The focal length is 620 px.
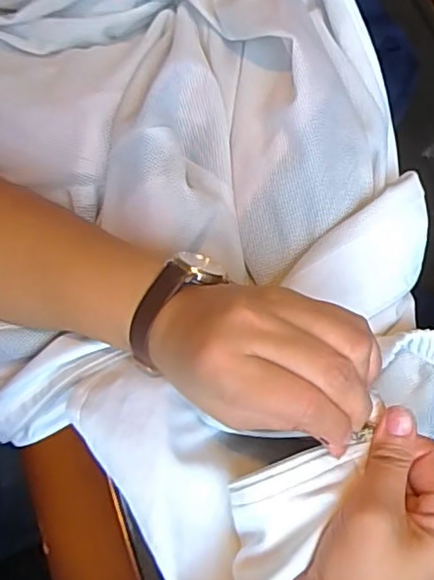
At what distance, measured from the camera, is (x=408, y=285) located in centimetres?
39.7

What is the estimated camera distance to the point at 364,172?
40.2 centimetres

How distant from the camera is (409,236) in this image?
0.39 metres

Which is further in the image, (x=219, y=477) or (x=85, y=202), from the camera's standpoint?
(x=85, y=202)

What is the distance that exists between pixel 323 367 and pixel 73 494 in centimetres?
20.6

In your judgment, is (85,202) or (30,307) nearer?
(30,307)

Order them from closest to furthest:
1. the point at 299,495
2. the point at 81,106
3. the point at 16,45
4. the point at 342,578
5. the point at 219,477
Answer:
the point at 342,578
the point at 299,495
the point at 219,477
the point at 81,106
the point at 16,45

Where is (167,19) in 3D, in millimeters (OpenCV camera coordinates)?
(-37, -206, 484)

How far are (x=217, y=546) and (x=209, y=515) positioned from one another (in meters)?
0.02

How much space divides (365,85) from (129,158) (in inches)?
6.85

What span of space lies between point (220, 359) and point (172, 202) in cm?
15.3

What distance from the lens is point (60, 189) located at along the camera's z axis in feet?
1.42

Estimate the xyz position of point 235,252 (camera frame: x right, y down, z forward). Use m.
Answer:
(0.013, -0.024, 0.405)

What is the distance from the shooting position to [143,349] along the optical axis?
33.9 cm

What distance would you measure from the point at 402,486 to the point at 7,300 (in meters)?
0.26

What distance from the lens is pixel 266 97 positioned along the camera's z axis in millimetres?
424

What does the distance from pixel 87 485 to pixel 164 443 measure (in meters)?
0.10

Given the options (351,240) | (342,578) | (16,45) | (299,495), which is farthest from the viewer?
(16,45)

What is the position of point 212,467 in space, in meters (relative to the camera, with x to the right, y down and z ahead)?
(-0.002, 0.097, 0.336)

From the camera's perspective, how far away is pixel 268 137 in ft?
1.33

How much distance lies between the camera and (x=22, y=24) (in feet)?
1.52

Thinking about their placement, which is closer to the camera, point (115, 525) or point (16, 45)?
point (115, 525)

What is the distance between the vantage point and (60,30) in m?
0.47
